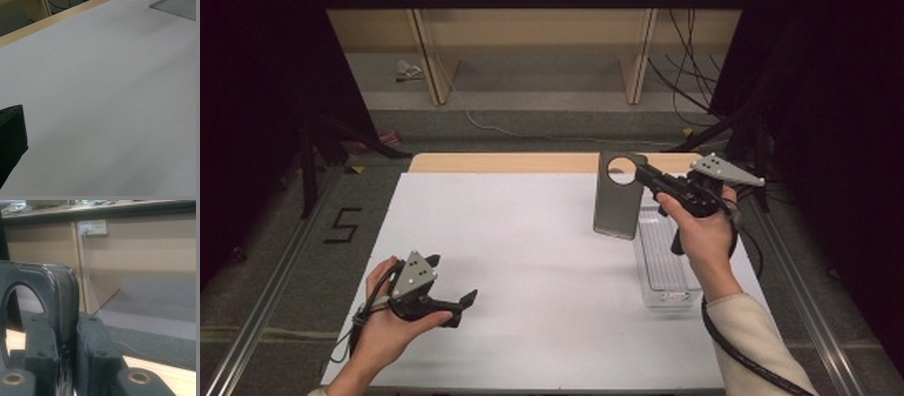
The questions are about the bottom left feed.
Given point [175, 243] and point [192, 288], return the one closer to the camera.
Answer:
point [175, 243]
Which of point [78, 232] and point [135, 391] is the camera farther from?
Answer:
point [78, 232]
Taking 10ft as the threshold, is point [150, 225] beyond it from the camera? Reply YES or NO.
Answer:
NO
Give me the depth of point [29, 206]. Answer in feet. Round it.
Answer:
6
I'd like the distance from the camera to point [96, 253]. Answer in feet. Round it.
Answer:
6
